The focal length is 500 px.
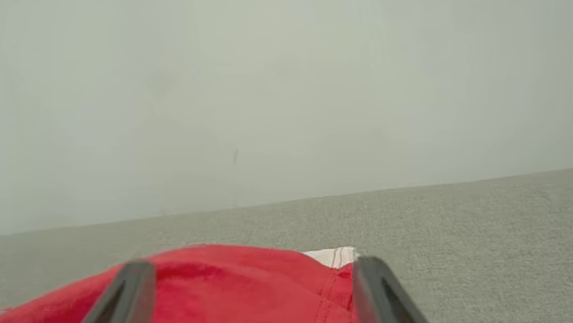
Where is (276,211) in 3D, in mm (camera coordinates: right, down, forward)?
(-9, 45, 450)

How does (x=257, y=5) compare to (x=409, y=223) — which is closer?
(x=409, y=223)

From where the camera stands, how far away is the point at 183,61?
63.4 centimetres

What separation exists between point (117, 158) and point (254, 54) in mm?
232

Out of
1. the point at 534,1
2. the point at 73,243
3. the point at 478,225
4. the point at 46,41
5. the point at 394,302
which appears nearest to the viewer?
the point at 394,302

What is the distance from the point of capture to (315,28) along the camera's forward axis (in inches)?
23.96

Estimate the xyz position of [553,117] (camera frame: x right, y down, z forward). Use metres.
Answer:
(0.310, -0.050, 0.606)

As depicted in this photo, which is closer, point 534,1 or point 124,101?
point 534,1

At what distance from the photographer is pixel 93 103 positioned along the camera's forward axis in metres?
0.66

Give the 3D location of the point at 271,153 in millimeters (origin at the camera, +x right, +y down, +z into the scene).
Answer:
(-19, -9, 656)

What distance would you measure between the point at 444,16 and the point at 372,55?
85 millimetres

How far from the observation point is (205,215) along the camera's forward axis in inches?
18.40

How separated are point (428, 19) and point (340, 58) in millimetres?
103

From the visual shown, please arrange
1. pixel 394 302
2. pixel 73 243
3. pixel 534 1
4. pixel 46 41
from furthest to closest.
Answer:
pixel 46 41, pixel 534 1, pixel 73 243, pixel 394 302

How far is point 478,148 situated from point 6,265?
530mm

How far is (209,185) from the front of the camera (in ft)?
2.22

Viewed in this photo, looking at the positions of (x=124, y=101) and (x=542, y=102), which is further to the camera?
(x=124, y=101)

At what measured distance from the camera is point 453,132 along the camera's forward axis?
2.046ft

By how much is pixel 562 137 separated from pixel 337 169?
0.874ft

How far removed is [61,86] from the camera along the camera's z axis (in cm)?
65.9

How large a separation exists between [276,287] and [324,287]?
3.0 centimetres

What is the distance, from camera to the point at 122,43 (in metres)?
0.64

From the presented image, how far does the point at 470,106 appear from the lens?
0.61 meters
